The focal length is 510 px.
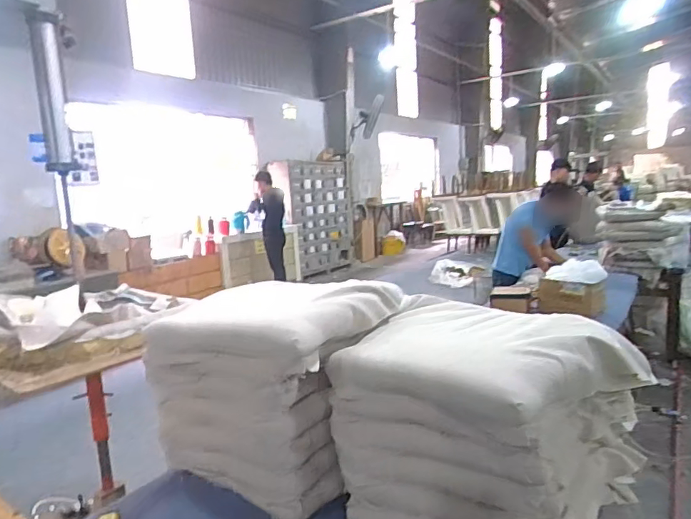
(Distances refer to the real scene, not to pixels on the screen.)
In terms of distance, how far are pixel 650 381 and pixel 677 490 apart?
5.448 feet

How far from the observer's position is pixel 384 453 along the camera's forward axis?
1.06 metres

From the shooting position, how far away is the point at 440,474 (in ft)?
3.28

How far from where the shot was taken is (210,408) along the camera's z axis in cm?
123.6

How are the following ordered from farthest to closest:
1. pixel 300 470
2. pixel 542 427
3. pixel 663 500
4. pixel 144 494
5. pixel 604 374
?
pixel 663 500 > pixel 144 494 > pixel 300 470 > pixel 604 374 > pixel 542 427

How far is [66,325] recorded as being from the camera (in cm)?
154.2

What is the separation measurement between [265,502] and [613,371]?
31.00 inches

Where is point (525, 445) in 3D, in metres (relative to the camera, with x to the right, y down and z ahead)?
(0.292, 0.302, 0.828)

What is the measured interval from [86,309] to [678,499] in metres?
2.54

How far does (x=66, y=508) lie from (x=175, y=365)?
1.47 m

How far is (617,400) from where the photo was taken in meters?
1.14

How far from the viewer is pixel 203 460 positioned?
1.29 meters

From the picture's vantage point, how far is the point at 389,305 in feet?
4.24

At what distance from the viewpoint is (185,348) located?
116.3 cm

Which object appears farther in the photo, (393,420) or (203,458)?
(203,458)

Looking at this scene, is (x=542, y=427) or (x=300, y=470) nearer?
(x=542, y=427)

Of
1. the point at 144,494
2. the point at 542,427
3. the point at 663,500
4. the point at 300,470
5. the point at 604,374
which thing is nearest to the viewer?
the point at 542,427

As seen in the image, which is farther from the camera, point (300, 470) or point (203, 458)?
point (203, 458)

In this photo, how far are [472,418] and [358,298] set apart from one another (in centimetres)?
40.9

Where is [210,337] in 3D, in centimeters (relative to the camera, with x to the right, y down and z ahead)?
(-29.2, 16.9, 110.7)

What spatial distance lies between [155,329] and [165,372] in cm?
13.2

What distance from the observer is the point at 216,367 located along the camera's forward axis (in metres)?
1.15

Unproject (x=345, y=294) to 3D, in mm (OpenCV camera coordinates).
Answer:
(-1, 84, 1239)
